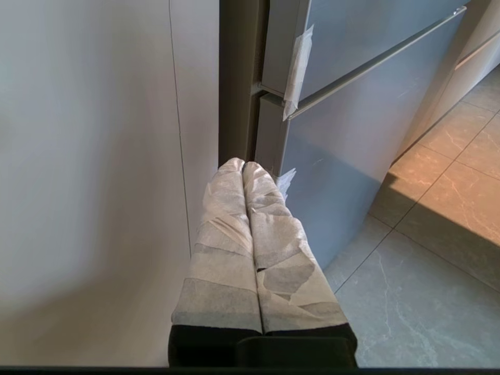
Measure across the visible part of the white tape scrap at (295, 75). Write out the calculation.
Physical size ~ 10.1 cm
Edges: (287, 116), (306, 30)
Apparent size = sqrt((306 - 287)**2 + (116 - 30)**2) = 88 px
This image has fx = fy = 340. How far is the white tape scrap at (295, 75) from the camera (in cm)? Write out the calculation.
Distance = focal length * physical size / apparent size = 340 * 10.1 / 88 = 39.0 cm
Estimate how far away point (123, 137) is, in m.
0.361
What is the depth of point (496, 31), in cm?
148.0
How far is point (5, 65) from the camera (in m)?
0.250
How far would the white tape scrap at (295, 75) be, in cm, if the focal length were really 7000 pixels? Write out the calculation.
Distance = focal length * physical size / apparent size = 7000 * 10.1 / 88 = 803.4 cm
